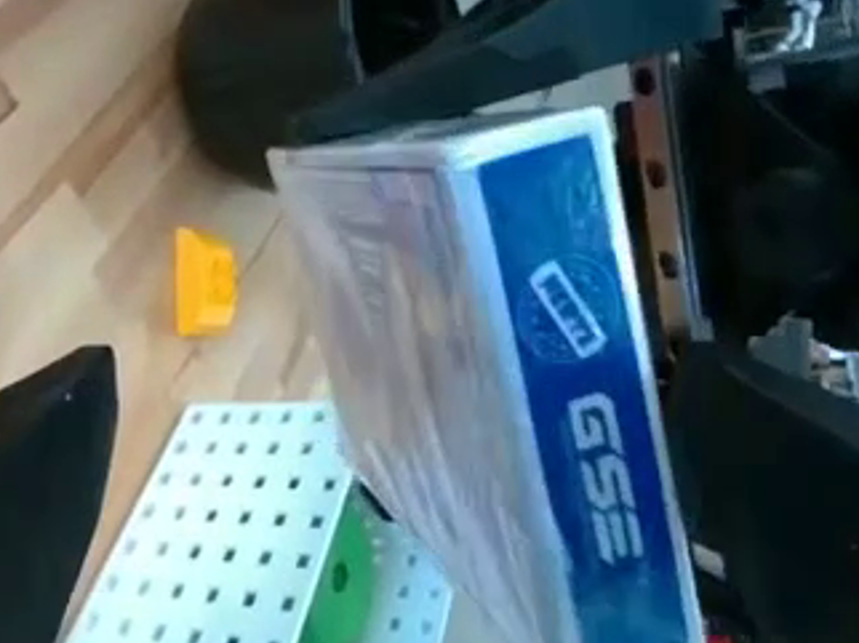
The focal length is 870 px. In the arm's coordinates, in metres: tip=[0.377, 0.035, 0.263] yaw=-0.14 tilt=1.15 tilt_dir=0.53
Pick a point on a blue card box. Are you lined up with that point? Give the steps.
Blue card box: at (532, 380)
Going straight down, the gripper lands at: (404, 377)
Offset right in the picture ≈ -0.008 m (measured parallel to the ground, though from here the point appears right of the landing spot)
Offset up in the picture ≈ -0.002 m
Picture right, in the arm's axes = (cos(yaw), sin(yaw)) = (cos(-0.14), sin(-0.14)) = (0.990, -0.140)
Picture up, in the arm's axes = (-sin(yaw), cos(yaw)) = (0.140, 0.990)
Move = offset right × picture right + offset up × picture up = -0.008 × (0.990, -0.140) + (-0.002) × (0.140, 0.990) = (-0.008, -0.001) m
Target = tip + move = (0.377, 0.035) + (-0.008, -0.001) = (0.369, 0.034) m
Length of the move = √((-0.008)² + (-0.001)²) = 0.008 m
Lined up (within 0.02 m)? 0.008 < 0.02, so yes
